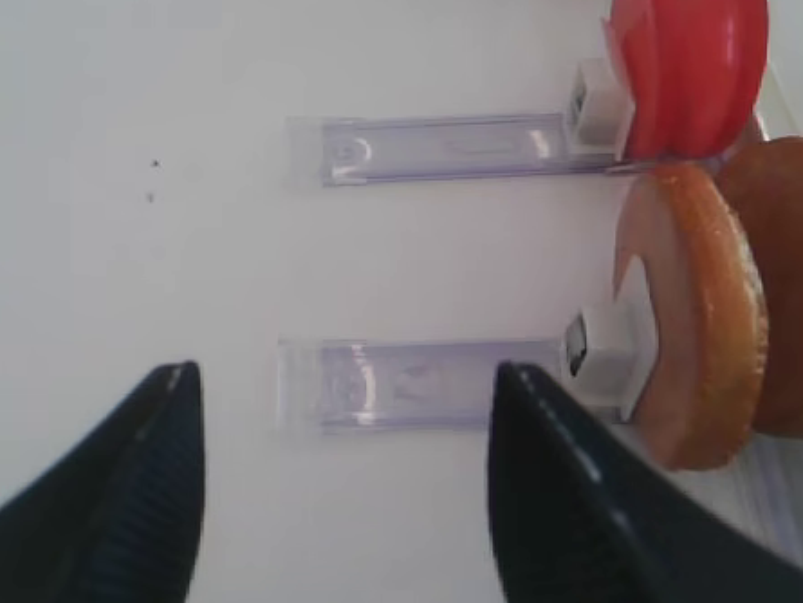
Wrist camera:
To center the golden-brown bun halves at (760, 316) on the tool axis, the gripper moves 11.2 cm to the right and 4.7 cm down.
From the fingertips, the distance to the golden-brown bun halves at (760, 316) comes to 16.1 cm.
